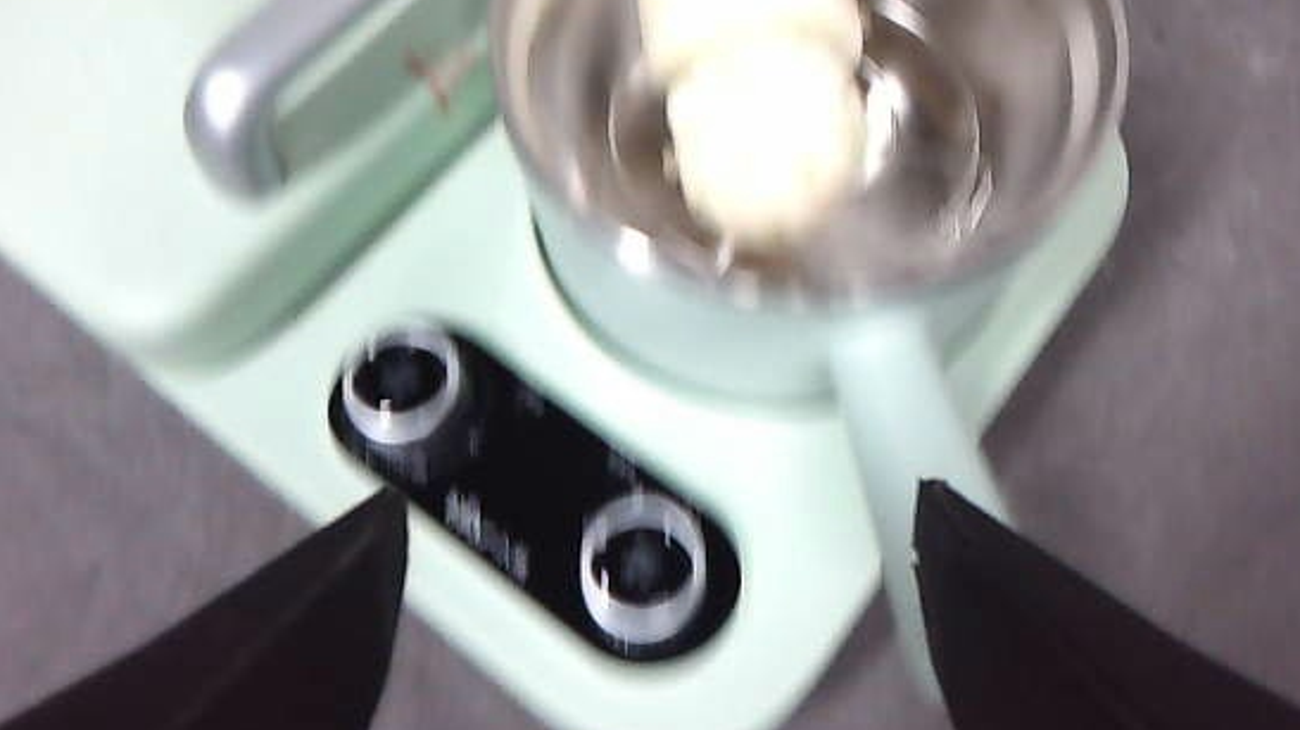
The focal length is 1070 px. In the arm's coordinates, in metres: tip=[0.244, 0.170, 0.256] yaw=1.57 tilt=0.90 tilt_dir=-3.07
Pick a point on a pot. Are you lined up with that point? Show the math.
Pot: pixel (592, 253)
Where the gripper would land if it went straight down: (709, 724)
Error right in the picture ≈ -0.024 m
Error up in the picture ≈ 0.095 m
Picture right, in the arm's axes = (cos(yaw), sin(yaw)) = (cos(1.57), sin(1.57)) = (0.001, 1.000)
Picture up, in the arm's axes = (-sin(yaw), cos(yaw)) = (-1.000, 0.001)
Move = error right * picture right + error up * picture up = -0.024 * (0.001, 1.000) + 0.095 * (-1.000, 0.001) = (-0.095, -0.024) m
Goal = tip + move = (0.244, 0.170) + (-0.095, -0.024) = (0.149, 0.146) m
Length of the move = sqrt((-0.095)^2 + (-0.024)^2) = 0.098 m
Lined up (within 0.02 m)? 0.098 >= 0.02, so no
